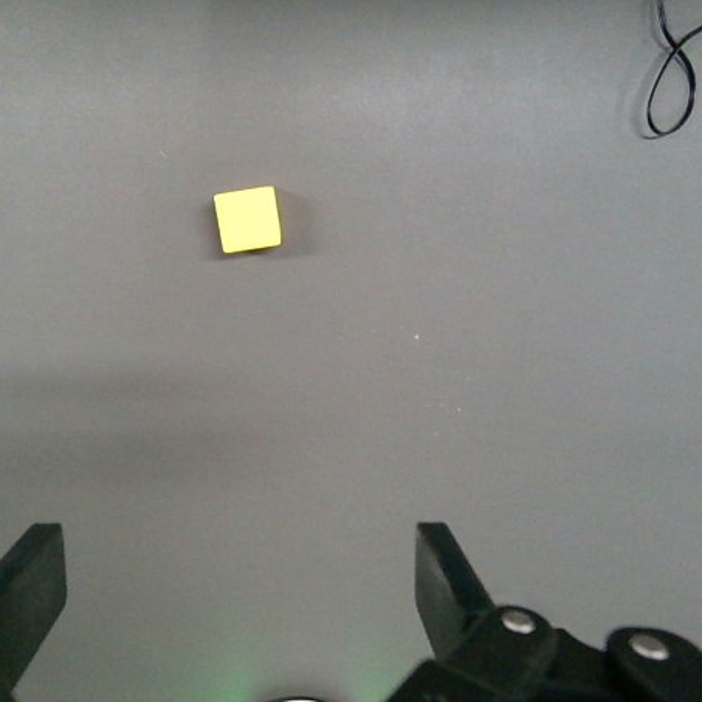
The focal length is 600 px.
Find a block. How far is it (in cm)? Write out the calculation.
Position in the image: (247, 219)
Edges: (243, 189), (253, 250)
Size in the image = √((253 - 243)² + (250 - 189)²) = 62 px
Physical size ≈ 5.2 cm
Distance from the camera = focal length × physical size / size in the image = 600 × 5.2 / 62 = 50.3 cm
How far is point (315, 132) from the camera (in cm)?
53.8
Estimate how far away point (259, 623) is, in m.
0.66
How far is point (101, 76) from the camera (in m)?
0.53
